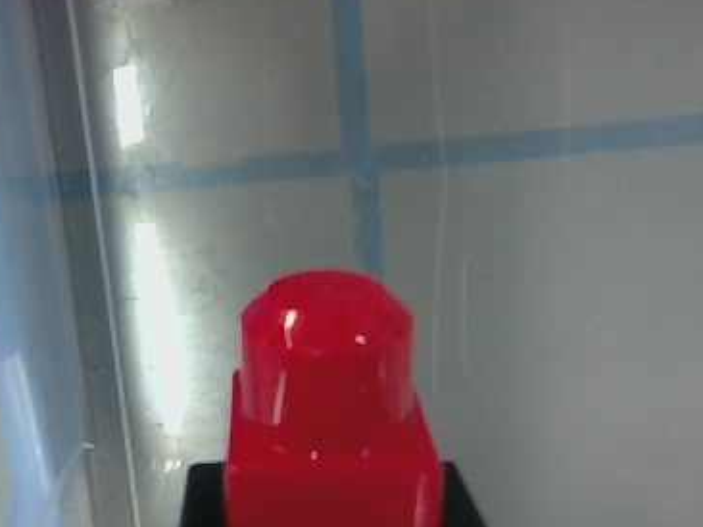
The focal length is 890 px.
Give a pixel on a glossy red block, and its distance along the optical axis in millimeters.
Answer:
[323,502], 126 millimeters

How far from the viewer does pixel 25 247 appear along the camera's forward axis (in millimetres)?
276

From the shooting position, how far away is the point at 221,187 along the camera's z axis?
0.999 feet

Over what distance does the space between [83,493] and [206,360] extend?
0.227 feet

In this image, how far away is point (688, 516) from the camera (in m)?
0.363

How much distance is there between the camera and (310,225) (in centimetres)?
31.2

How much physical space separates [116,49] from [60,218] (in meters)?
0.063

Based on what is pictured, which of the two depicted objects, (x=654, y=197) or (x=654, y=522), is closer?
(x=654, y=197)

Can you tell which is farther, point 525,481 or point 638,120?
point 525,481

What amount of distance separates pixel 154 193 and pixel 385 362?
0.633 ft

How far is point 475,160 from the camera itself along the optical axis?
310 mm

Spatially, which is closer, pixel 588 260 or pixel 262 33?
pixel 262 33

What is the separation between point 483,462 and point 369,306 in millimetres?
232

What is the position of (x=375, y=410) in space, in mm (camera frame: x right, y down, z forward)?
(3, 21, 128)

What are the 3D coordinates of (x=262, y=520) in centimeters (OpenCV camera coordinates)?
(-1.3, 3.6, 12.6)

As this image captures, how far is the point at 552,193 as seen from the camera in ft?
1.036

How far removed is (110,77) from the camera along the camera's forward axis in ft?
0.945

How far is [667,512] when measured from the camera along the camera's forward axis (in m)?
0.362
